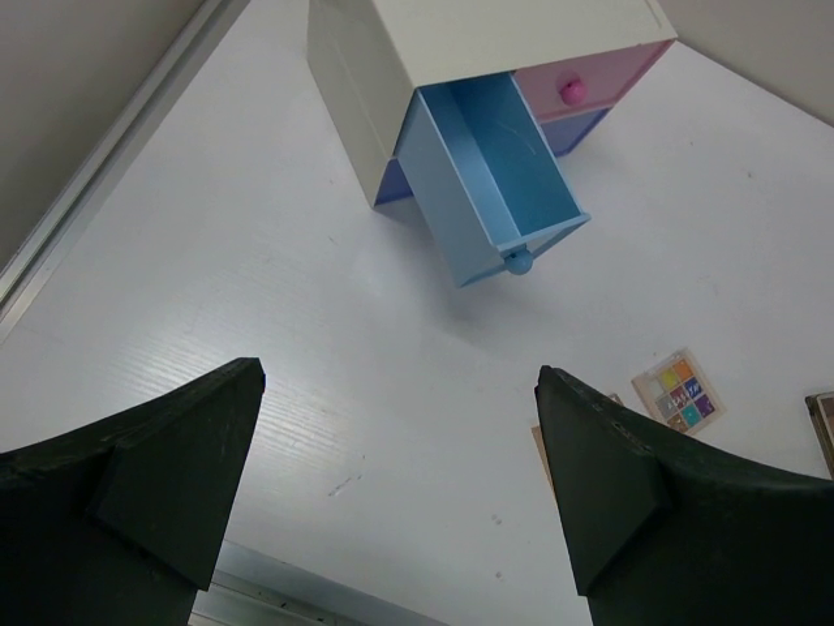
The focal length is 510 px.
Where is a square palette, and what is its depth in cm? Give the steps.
Pixel: (675, 391)
Opposite edges: (659, 366), (699, 430)
Span in pixels = √((699 - 659)² + (430 - 366)²) = 75 px
Physical span ≈ 6.9 cm
Distance = focal length · physical span / span in pixels = 510 · 6.9 / 75 = 46.9 cm
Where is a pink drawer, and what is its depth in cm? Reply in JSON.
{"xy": [568, 88], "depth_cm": 38.6}
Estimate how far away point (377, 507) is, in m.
0.387
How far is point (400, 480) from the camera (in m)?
0.397
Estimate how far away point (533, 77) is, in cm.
35.9
